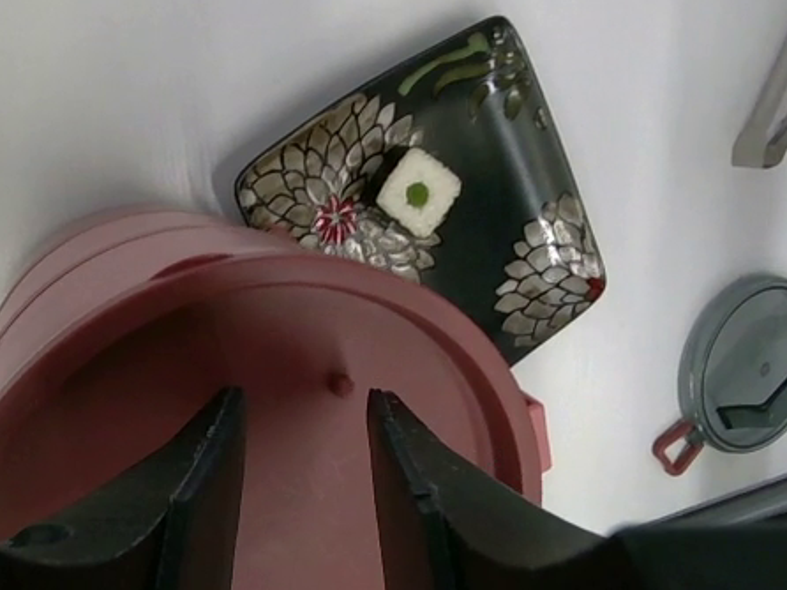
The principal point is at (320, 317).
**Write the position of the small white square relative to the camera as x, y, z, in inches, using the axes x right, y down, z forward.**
(2.2, -2.8, 14.8)

